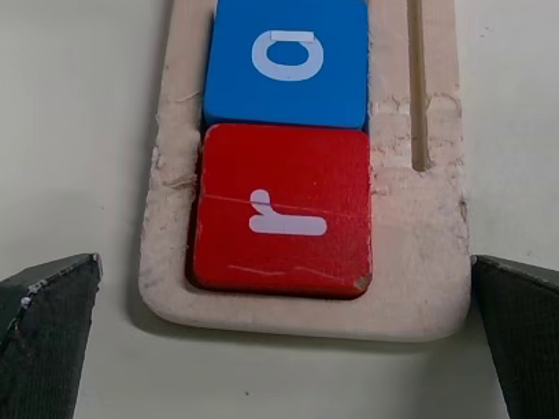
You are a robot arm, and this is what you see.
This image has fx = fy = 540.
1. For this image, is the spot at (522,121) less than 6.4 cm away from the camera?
no
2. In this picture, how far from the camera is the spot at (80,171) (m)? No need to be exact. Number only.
0.11
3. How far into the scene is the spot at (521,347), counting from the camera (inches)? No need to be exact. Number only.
3
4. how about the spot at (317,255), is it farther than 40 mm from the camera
yes
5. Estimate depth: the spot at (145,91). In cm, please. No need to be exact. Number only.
11
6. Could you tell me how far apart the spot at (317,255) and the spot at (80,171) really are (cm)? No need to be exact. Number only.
5
